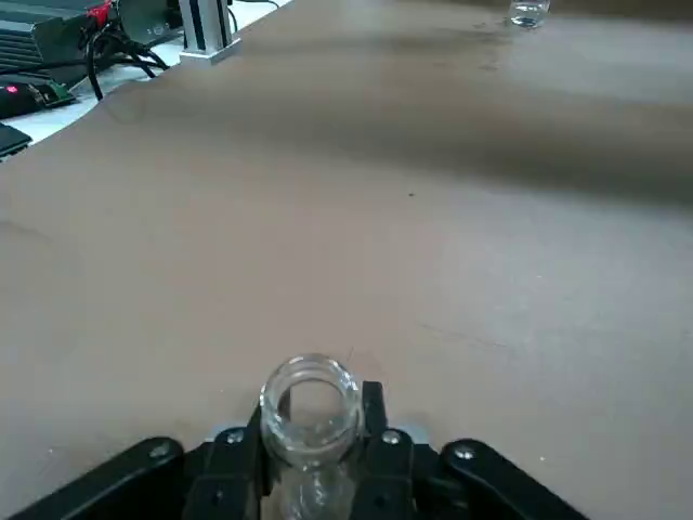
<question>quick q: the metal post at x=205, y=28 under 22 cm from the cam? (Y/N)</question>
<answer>N</answer>
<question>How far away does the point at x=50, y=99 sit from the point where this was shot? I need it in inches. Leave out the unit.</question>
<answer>15.6</answer>
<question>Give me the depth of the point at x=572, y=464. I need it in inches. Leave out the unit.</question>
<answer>6.3</answer>
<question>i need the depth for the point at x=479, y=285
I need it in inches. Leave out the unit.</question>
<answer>9.1</answer>
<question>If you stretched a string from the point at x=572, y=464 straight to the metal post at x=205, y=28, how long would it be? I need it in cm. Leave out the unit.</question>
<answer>52.5</answer>
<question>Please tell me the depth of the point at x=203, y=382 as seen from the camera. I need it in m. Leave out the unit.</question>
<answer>0.183</answer>
